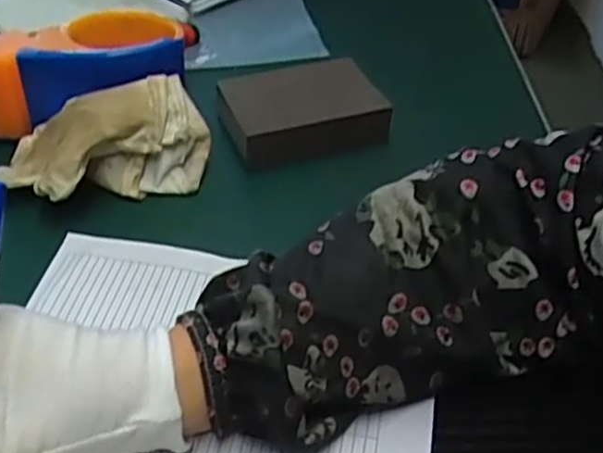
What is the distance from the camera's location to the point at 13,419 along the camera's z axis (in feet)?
0.773

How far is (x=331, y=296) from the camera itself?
0.285 metres

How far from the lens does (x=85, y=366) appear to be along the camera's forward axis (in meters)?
0.251

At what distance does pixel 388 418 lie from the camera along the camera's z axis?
0.303 metres

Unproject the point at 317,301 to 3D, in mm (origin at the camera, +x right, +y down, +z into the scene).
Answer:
(6, 30, 282)

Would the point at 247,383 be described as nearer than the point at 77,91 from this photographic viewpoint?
Yes

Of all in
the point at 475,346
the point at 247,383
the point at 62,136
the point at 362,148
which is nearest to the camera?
the point at 247,383

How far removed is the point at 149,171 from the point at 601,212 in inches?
9.98

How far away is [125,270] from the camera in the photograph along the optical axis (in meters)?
0.380

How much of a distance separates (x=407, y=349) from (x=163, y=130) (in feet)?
0.694

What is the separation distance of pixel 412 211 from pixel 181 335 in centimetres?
10.8

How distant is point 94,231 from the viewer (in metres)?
0.396

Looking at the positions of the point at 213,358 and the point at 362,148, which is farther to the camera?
the point at 362,148

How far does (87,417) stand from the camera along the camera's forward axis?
0.246 meters

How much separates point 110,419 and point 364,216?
5.27 inches

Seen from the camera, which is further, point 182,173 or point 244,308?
point 182,173

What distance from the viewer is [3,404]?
238 mm

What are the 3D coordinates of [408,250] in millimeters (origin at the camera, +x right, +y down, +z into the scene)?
(43, 10, 294)

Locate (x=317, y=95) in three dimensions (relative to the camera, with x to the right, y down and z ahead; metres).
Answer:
(0.009, -0.081, 0.461)

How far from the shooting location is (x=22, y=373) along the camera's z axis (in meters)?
0.243

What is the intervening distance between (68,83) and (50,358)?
24.5cm

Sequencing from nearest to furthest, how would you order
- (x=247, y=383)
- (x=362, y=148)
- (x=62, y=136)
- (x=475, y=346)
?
(x=247, y=383) → (x=475, y=346) → (x=62, y=136) → (x=362, y=148)

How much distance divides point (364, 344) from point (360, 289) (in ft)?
0.072
